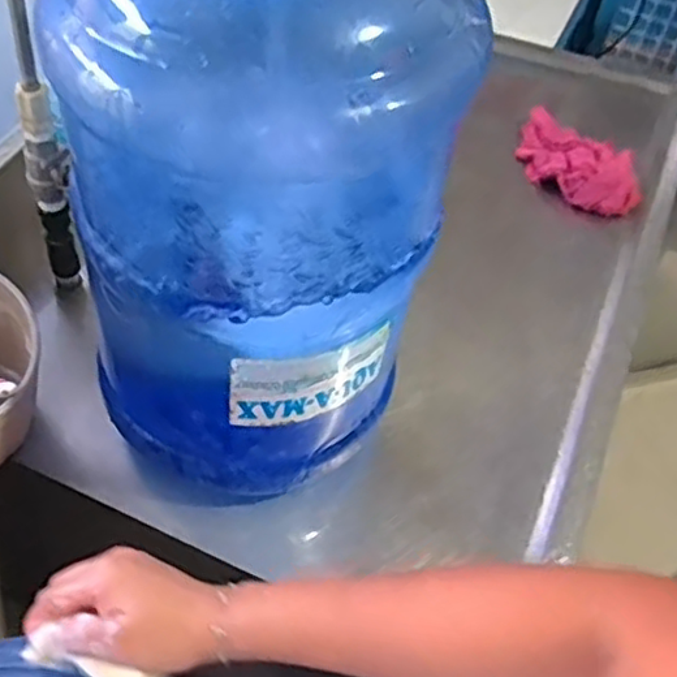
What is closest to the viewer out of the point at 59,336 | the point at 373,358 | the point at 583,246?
the point at 373,358

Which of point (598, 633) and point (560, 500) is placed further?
point (560, 500)

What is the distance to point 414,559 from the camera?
2.066 feet

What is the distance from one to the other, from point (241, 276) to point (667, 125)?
0.795m

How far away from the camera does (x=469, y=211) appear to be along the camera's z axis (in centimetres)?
91.0

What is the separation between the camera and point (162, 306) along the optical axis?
477 millimetres

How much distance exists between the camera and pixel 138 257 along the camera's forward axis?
459mm

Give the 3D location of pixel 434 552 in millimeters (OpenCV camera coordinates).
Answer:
(77, 177, 639)

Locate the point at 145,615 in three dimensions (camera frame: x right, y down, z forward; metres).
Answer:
(-0.111, 0.159, 0.426)

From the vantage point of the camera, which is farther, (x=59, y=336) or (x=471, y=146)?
(x=471, y=146)

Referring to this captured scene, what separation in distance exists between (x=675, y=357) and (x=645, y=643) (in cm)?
202.5

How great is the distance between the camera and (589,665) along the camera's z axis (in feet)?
1.241

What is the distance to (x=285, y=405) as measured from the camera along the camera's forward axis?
54.1 centimetres

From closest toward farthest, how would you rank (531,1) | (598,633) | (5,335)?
1. (598,633)
2. (5,335)
3. (531,1)

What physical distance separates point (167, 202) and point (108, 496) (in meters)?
0.305

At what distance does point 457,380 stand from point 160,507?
328mm

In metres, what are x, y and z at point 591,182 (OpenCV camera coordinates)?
(0.274, -0.166, 0.930)

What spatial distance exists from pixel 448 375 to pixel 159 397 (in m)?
0.330

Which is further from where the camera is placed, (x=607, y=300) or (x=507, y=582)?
(x=607, y=300)

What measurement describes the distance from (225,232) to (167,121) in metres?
0.065

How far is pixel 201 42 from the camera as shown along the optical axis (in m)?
0.369

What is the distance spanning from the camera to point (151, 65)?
37.6 centimetres

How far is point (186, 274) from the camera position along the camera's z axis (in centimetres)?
44.7
